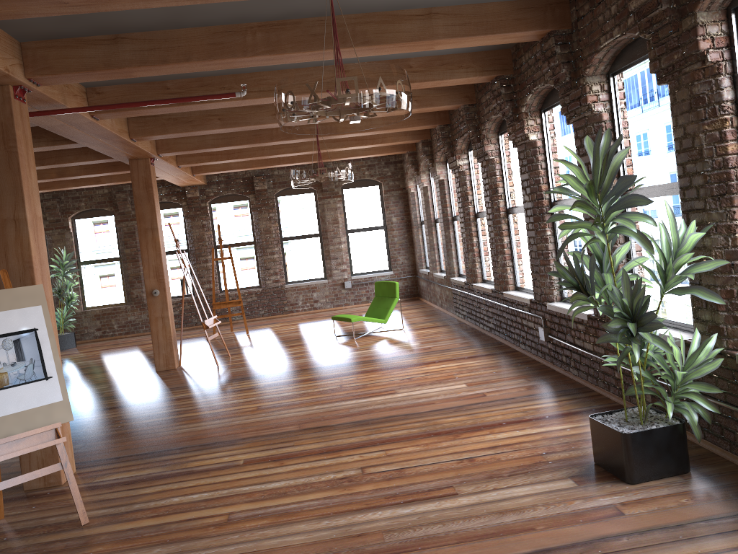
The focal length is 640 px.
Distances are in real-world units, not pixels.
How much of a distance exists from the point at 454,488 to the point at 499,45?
448 centimetres

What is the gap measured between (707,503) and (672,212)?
1.58 m

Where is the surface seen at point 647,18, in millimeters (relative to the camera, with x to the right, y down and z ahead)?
(1738, -1428, 3983)

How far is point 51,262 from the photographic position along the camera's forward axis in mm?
13764

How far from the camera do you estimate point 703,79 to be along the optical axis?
381 cm

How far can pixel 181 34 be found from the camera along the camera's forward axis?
195 inches

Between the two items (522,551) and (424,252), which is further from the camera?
(424,252)

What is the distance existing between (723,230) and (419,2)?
277 cm

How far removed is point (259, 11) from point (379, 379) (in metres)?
4.12

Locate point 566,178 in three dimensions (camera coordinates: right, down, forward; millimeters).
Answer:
(1143, -398, 3688)

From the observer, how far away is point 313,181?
771 cm

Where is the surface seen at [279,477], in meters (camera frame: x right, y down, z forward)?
(-0.63, 1.63, 4.54)

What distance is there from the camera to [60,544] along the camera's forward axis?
386 centimetres

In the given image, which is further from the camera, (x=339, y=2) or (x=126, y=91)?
(x=126, y=91)

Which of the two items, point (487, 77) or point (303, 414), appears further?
point (487, 77)

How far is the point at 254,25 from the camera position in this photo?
5007 mm

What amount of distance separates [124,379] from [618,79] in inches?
292

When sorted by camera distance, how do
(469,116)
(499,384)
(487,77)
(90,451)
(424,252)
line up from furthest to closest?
1. (424,252)
2. (469,116)
3. (487,77)
4. (499,384)
5. (90,451)

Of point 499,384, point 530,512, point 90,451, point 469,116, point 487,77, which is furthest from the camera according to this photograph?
point 469,116

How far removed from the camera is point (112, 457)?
5455 mm

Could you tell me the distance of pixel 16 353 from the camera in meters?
4.14

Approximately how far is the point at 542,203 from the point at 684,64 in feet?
9.28

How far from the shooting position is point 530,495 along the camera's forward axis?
3.76 m
